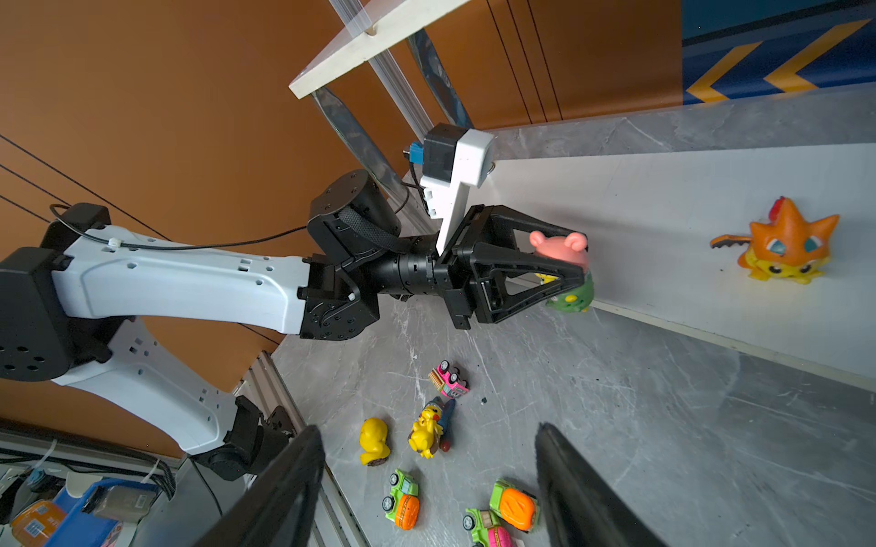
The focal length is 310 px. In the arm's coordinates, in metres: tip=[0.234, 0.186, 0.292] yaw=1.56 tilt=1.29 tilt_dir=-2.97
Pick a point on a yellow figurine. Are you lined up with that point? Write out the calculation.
Yellow figurine: pixel (372, 436)
Going straight down, the gripper lands at: (599, 529)
Offset right in the image ≈ -0.245 m
Offset up in the image ≈ 0.104 m
Image right, in the arm's axes = (cos(yaw), sin(yaw)) = (cos(1.56), sin(1.56)) = (0.011, 1.000)
Image up, in the arm's axes = (-sin(yaw), cos(yaw)) = (-1.000, 0.011)
Move = offset right · image right + offset up · image up = -0.245 · (0.011, 1.000) + 0.104 · (-1.000, 0.011) = (-0.107, -0.244) m
Target = tip + move = (0.234, 0.186) + (-0.107, -0.244) = (0.127, -0.058) m
Length of the move = √((-0.107)² + (-0.244)²) = 0.266 m
Lined up (within 0.02 m)? 0.266 ≥ 0.02, so no
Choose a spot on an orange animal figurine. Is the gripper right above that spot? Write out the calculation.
Orange animal figurine: pixel (789, 249)
Going straight down, the gripper lands at: (599, 529)
Offset right in the image ≈ 0.185 m
Offset up in the image ≈ 0.116 m
Image right, in the arm's axes = (cos(yaw), sin(yaw)) = (cos(1.56), sin(1.56)) = (0.011, 1.000)
Image up, in the arm's axes = (-sin(yaw), cos(yaw)) = (-1.000, 0.011)
Move = offset right · image right + offset up · image up = 0.185 · (0.011, 1.000) + 0.116 · (-1.000, 0.011) = (-0.114, 0.186) m
Target = tip + move = (0.234, 0.186) + (-0.114, 0.186) = (0.120, 0.372) m
Length of the move = √((-0.114)² + 0.186²) = 0.218 m
Lined up (within 0.02 m)? 0.218 ≥ 0.02, so no
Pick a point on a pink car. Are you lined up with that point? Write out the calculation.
Pink car: pixel (445, 379)
Going straight down, the gripper lands at: (599, 529)
Offset right in the image ≈ -0.131 m
Offset up in the image ≈ 0.151 m
Image right, in the arm's axes = (cos(yaw), sin(yaw)) = (cos(1.56), sin(1.56)) = (0.011, 1.000)
Image up, in the arm's axes = (-sin(yaw), cos(yaw)) = (-1.000, 0.011)
Move = offset right · image right + offset up · image up = -0.131 · (0.011, 1.000) + 0.151 · (-1.000, 0.011) = (-0.152, -0.129) m
Target = tip + move = (0.234, 0.186) + (-0.152, -0.129) = (0.082, 0.057) m
Length of the move = √((-0.152)² + (-0.129)²) = 0.199 m
Lined up (within 0.02 m)? 0.199 ≥ 0.02, so no
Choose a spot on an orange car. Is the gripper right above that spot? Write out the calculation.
Orange car: pixel (515, 506)
Going straight down, the gripper lands at: (599, 529)
Offset right in the image ≈ -0.059 m
Offset up in the image ≈ 0.016 m
Image right, in the arm's axes = (cos(yaw), sin(yaw)) = (cos(1.56), sin(1.56)) = (0.011, 1.000)
Image up, in the arm's axes = (-sin(yaw), cos(yaw)) = (-1.000, 0.011)
Move = offset right · image right + offset up · image up = -0.059 · (0.011, 1.000) + 0.016 · (-1.000, 0.011) = (-0.017, -0.059) m
Target = tip + move = (0.234, 0.186) + (-0.017, -0.059) = (0.217, 0.127) m
Length of the move = √((-0.017)² + (-0.059)²) = 0.061 m
Lined up (within 0.02 m)? 0.061 ≥ 0.02, so no
